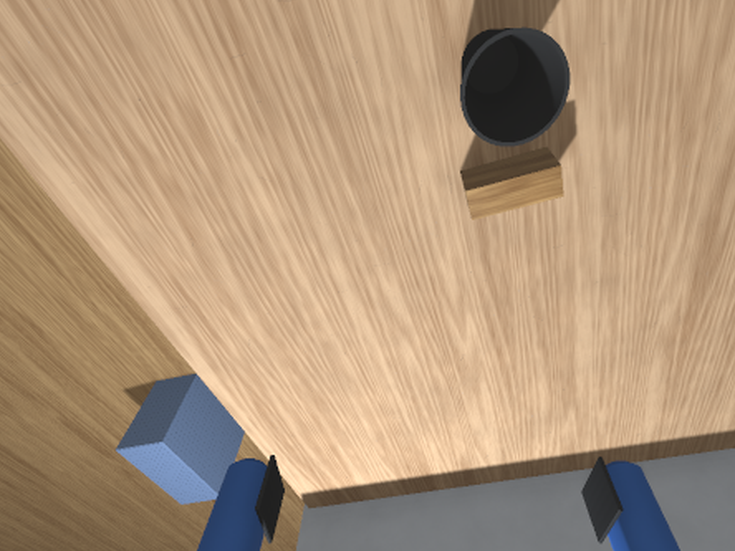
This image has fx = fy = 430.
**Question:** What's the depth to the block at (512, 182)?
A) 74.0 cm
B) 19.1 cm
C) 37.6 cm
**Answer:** C)

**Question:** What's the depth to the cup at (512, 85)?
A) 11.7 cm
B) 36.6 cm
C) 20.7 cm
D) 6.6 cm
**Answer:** B)

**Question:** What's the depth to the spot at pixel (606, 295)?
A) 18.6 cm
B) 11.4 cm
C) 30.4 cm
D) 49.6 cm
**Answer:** D)

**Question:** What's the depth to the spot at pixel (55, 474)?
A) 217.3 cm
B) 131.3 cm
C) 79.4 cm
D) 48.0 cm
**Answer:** A)

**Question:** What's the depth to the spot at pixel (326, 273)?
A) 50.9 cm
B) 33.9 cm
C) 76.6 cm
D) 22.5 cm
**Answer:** A)

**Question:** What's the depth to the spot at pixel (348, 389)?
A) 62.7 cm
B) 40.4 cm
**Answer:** A)

